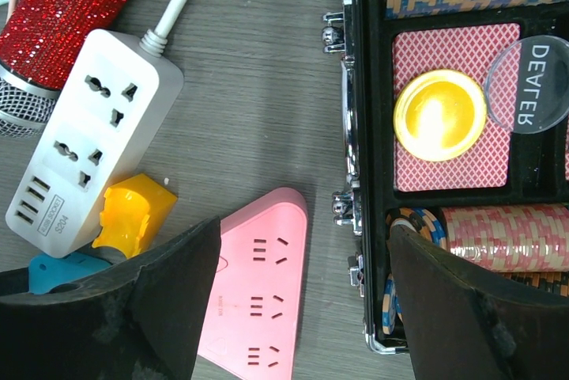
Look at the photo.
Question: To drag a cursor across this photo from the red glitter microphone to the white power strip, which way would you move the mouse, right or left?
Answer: right

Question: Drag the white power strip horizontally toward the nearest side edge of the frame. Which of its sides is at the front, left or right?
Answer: left

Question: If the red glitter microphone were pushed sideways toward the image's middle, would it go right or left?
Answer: right

